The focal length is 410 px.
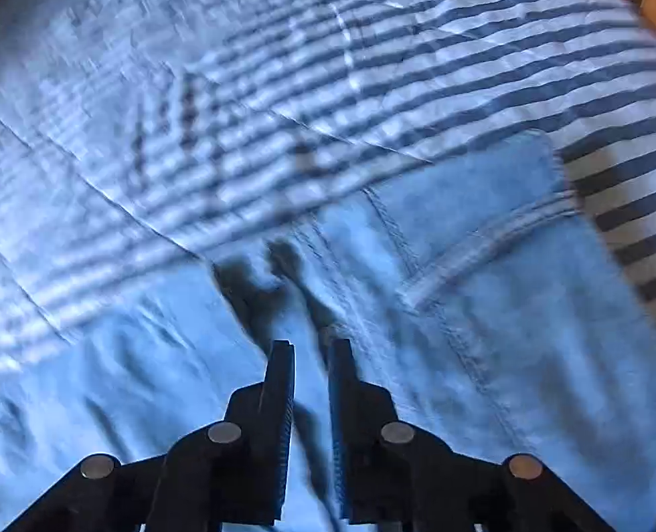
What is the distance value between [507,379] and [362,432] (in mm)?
99

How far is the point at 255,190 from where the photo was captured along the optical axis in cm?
23.2

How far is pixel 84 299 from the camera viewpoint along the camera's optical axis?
0.788 ft

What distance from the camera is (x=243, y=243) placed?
224mm

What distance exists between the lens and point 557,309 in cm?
15.6

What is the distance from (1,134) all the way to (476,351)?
1.728 ft

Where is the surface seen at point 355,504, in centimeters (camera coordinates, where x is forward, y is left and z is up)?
(6.6, -0.5, -4.4)

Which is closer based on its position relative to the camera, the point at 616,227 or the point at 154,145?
the point at 616,227

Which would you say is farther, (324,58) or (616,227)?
(324,58)

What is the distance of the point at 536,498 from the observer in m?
0.056

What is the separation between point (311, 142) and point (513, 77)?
13.0 cm

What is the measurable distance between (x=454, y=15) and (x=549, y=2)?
0.252 ft

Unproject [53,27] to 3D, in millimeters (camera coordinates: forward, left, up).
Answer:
(422, 394, 341)

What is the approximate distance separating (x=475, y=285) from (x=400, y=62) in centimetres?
15.4

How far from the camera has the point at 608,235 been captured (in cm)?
17.4

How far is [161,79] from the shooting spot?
0.949 feet

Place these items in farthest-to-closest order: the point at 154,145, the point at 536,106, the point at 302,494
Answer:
the point at 154,145, the point at 536,106, the point at 302,494

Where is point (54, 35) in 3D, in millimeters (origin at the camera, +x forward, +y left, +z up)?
(407, 372, 315)

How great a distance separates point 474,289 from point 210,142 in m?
0.186

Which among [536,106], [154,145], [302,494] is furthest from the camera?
[154,145]

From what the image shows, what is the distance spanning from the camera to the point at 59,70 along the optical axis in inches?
14.05

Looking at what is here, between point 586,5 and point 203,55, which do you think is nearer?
point 586,5

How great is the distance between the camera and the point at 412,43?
23.8 centimetres
